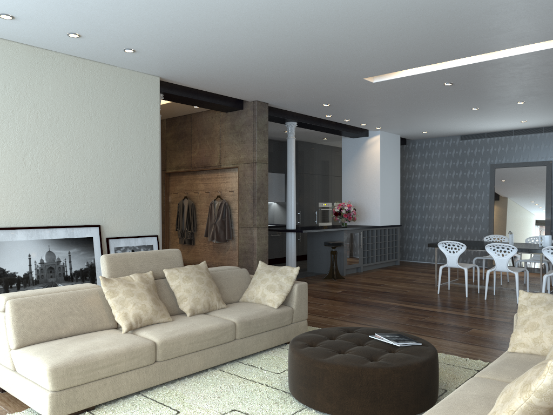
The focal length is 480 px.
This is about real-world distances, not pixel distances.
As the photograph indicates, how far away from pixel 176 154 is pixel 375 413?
6700mm

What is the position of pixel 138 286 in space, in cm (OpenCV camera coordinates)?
(-112, 64, 390)

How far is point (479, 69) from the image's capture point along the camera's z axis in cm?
579

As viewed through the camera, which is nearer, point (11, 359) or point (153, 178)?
point (11, 359)

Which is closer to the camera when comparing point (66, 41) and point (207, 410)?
point (207, 410)

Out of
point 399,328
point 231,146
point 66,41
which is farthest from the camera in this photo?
point 231,146

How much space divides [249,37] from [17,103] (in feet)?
7.96

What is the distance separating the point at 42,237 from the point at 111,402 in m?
2.40

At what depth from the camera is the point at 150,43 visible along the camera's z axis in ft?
15.9

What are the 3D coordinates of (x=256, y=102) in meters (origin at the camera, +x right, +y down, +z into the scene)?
(-0.31, -1.63, 7.43)

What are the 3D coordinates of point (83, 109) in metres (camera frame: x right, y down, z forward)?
(-2.15, -1.09, 5.34)

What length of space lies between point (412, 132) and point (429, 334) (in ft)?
21.3

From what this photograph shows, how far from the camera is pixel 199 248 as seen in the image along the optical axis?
27.9 ft

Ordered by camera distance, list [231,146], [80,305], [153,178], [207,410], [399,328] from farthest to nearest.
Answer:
1. [231,146]
2. [153,178]
3. [399,328]
4. [80,305]
5. [207,410]

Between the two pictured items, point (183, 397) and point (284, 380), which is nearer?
point (183, 397)

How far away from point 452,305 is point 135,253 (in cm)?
446

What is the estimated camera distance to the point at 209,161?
26.8 feet

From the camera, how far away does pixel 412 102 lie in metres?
7.57

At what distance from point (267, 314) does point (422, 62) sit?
3356 millimetres

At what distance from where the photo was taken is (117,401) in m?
3.25

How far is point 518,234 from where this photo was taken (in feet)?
33.0

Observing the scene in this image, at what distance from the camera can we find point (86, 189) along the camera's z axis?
211 inches

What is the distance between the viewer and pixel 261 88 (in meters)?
6.68
